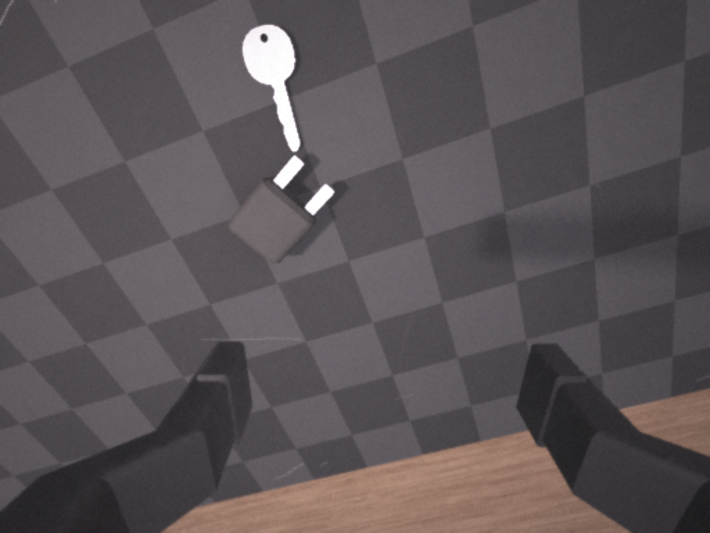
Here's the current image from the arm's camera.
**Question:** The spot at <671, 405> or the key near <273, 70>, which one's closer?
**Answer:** the key near <273, 70>

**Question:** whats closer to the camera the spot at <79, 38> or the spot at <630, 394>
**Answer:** the spot at <79, 38>

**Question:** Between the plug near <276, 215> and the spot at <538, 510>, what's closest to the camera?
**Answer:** the plug near <276, 215>

